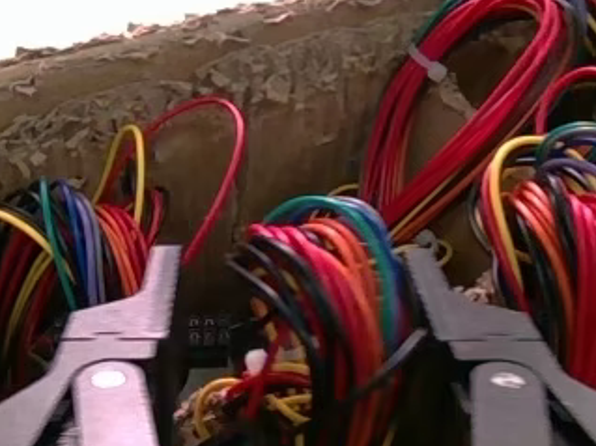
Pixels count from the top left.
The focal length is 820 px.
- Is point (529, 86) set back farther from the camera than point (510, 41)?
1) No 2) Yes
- 1
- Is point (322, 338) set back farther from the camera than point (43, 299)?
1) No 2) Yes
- 1
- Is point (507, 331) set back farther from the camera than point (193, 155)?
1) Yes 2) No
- 2
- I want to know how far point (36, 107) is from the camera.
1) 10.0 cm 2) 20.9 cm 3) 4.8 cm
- 2
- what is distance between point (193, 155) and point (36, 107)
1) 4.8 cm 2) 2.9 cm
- 1
